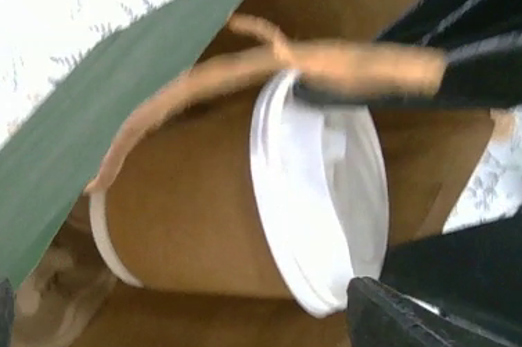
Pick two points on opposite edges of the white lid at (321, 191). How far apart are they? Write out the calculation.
Real span ≈ 7.0 cm
Edge pixels: (305, 104), (343, 308)
Span in pixels = √((343 - 305)² + (308 - 104)²) = 208 px
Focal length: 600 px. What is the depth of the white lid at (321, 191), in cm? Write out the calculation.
Distance from the camera = focal length × real span / span in pixels = 600 × 7.0 / 208 = 20.2 cm
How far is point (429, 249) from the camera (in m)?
0.223
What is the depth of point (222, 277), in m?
0.219
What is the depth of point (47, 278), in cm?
42.1
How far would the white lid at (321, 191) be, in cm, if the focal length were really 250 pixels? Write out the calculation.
Distance from the camera = focal length × real span / span in pixels = 250 × 7.0 / 208 = 8.4 cm
